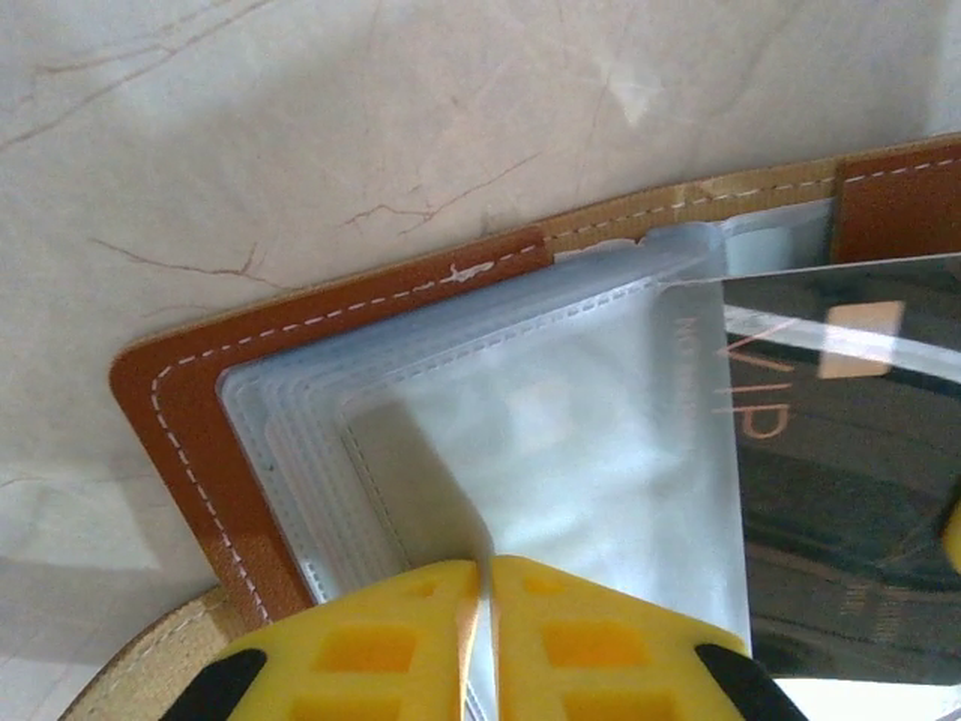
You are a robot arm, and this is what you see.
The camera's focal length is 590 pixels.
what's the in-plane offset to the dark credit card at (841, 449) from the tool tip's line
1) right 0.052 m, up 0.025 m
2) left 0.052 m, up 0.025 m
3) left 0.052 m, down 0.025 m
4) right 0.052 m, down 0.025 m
1)
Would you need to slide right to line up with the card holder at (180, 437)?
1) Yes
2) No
2)
